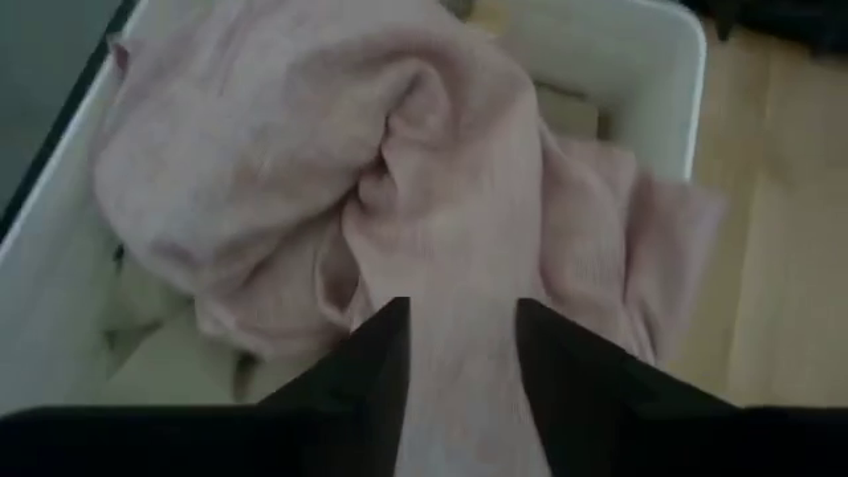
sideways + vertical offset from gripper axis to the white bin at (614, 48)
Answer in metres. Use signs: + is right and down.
(0.098, -0.077)

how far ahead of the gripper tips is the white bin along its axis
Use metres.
0.176

